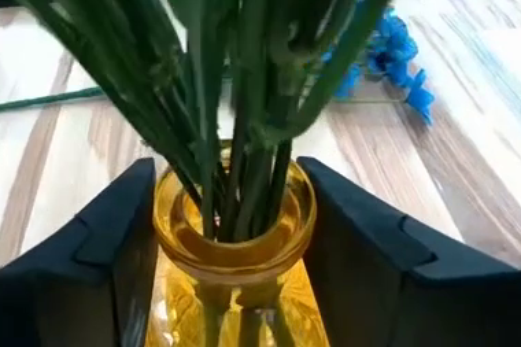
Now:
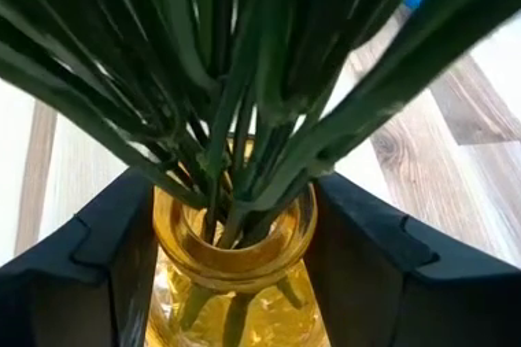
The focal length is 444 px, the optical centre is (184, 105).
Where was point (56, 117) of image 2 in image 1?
hidden
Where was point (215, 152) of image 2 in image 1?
moved
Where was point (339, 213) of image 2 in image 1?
on the gripper
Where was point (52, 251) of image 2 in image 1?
on the gripper
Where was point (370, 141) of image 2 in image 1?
hidden
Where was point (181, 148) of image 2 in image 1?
moved
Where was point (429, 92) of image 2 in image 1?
hidden
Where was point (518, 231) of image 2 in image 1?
out of view
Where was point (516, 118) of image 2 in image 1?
out of view
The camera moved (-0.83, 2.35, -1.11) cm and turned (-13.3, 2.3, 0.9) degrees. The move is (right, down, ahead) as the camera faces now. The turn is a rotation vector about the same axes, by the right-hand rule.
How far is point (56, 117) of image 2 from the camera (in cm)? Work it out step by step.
In image 1: hidden, so can't triangulate
Depth by eye ≈ 24.5 cm
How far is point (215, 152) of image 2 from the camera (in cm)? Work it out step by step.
In image 1: it moved, so can't triangulate
Depth by eye ≈ 7.4 cm
